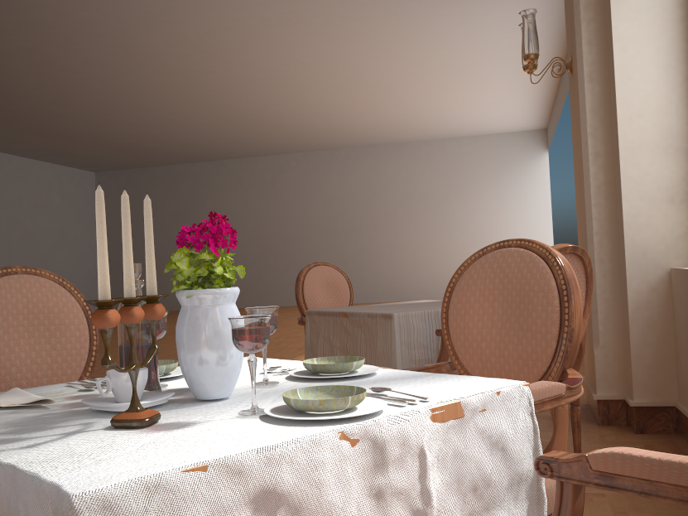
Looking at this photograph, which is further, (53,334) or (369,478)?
(53,334)

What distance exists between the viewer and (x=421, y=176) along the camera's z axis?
728 inches

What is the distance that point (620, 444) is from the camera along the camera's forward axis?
345cm

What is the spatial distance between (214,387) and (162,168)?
776 inches

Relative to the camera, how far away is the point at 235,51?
10228 millimetres

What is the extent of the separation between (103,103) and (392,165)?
810 cm

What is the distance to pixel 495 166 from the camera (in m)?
18.1

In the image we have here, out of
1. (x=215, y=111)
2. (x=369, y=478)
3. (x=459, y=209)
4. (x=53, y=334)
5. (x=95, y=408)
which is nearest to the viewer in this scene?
(x=369, y=478)

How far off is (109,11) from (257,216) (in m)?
11.2

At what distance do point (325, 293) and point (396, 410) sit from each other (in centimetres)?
341

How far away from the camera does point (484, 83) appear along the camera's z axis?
1294cm

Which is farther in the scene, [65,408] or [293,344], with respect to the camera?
[293,344]

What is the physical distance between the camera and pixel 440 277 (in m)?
18.4

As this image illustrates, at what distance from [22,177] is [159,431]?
18212 millimetres

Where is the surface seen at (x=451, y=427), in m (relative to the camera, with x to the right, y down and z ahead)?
(0.16, 0.25, 1.07)

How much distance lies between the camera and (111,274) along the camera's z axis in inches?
803

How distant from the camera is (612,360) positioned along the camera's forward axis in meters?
3.83

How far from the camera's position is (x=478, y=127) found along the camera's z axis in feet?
56.4

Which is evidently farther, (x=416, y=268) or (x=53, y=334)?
(x=416, y=268)

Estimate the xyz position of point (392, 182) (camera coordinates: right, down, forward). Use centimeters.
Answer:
(121, -191, 1866)

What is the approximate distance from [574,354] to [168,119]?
1352 centimetres

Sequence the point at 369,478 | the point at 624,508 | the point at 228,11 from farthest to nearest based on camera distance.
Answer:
the point at 228,11 > the point at 624,508 > the point at 369,478

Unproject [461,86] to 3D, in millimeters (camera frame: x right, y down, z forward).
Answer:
(2073, -3028, 13081)
